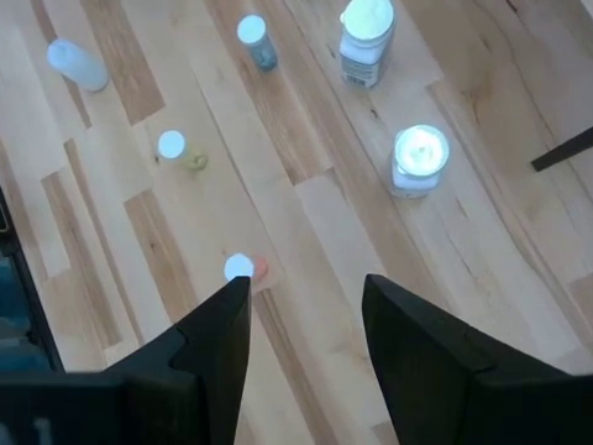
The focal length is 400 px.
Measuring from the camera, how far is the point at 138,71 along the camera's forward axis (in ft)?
1.46

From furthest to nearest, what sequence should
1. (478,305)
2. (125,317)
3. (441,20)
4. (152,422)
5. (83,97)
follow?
(83,97) > (125,317) > (441,20) > (478,305) > (152,422)

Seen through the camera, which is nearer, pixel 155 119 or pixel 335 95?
pixel 335 95

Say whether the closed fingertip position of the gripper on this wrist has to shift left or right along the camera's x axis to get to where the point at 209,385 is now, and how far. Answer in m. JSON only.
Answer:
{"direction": "left", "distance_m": 0.017}

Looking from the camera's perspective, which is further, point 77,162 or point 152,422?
point 77,162

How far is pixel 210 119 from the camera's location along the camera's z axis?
1.398ft

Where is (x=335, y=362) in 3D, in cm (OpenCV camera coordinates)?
(3.7, 13.5, 38.5)

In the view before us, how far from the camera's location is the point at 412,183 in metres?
0.32

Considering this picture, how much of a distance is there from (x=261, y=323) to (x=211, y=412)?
0.35 m

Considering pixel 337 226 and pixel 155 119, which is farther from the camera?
pixel 155 119

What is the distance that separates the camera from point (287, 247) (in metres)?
0.40

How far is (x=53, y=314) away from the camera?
43.9cm

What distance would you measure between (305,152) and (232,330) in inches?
13.58

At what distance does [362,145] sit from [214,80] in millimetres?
175

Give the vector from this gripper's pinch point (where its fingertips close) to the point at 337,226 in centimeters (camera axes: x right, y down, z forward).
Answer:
(3.6, -1.5, 28.6)

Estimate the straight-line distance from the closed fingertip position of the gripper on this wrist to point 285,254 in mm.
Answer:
293

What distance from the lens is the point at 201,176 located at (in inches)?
16.64

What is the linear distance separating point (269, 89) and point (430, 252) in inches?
9.01

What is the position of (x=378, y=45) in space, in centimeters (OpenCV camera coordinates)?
(6.6, -14.3, 32.8)

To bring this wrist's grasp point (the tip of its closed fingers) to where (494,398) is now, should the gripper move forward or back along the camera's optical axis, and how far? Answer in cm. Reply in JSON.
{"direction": "back", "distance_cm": 5.4}

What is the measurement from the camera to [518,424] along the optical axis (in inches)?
2.02

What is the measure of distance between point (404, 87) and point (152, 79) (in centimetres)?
27.2

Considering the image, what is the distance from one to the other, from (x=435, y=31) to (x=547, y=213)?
0.20 meters

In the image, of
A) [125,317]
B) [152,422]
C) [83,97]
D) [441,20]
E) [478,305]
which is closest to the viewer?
[152,422]

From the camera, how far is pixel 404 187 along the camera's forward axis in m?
0.33

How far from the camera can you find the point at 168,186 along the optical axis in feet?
1.40

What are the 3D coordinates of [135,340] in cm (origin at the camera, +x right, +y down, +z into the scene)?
(-17.5, 12.8, 42.0)
